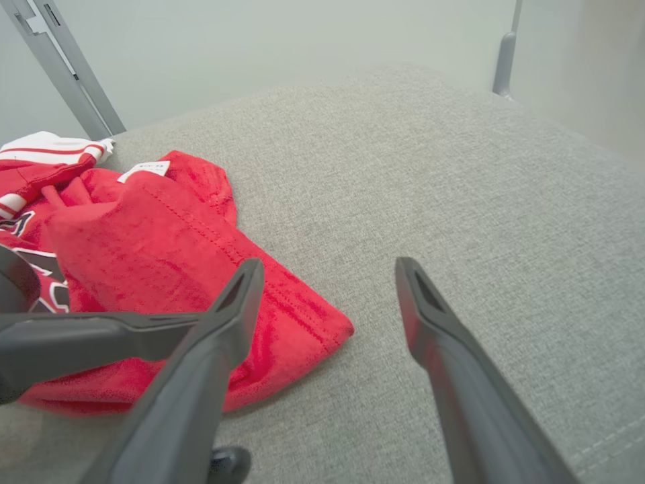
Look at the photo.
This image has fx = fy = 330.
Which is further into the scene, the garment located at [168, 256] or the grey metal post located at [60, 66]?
grey metal post

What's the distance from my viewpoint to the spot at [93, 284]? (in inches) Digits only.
5.7

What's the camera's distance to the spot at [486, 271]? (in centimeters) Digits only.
18.5

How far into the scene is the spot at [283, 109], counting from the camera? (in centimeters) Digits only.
35.9

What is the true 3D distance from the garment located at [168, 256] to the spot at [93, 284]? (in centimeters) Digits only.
3.6

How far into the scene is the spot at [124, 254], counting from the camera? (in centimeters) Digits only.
14.4

